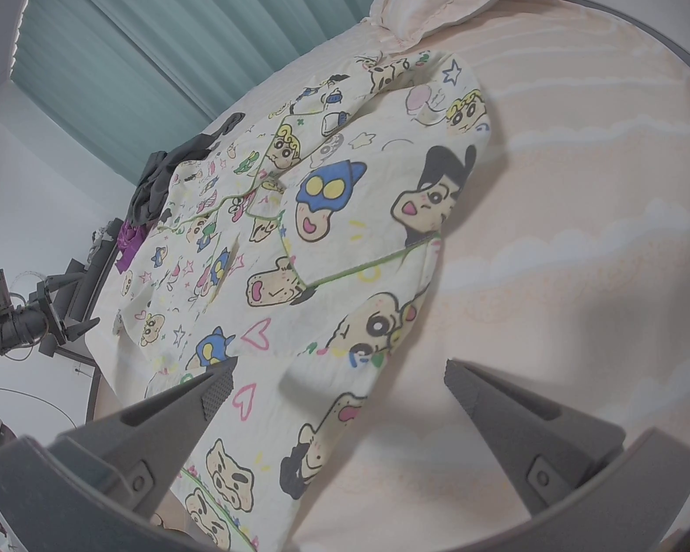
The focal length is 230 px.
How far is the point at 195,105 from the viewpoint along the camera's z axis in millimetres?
1209

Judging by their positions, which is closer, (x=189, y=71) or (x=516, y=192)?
(x=516, y=192)

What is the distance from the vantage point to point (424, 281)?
0.099 m

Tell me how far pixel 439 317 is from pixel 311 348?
2.38 inches

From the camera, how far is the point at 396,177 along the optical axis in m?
0.098

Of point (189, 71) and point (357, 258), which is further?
point (189, 71)

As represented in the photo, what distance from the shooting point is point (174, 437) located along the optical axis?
48 mm

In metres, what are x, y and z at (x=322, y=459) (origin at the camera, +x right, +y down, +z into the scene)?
(-0.008, 0.075, 0.078)

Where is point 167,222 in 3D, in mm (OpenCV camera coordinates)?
(-337, -96, 347)

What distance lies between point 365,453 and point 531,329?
8.7cm

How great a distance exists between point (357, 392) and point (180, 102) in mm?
2148

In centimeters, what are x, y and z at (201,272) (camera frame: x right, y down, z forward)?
(-15.7, -0.2, 22.0)

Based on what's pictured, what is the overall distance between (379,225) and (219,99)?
1.908 m

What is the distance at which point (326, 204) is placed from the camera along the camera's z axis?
117 millimetres

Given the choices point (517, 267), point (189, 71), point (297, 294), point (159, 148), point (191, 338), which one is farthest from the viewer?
point (159, 148)

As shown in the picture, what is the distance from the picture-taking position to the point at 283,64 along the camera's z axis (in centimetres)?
103.9

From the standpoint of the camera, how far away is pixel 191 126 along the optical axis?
1378mm

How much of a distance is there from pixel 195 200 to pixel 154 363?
314mm

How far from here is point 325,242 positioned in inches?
4.76

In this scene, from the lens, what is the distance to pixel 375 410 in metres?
0.093

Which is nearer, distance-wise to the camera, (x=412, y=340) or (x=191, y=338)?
(x=412, y=340)

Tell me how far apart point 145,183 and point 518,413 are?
2.780 ft

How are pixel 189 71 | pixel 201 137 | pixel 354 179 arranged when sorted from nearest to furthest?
1. pixel 354 179
2. pixel 201 137
3. pixel 189 71
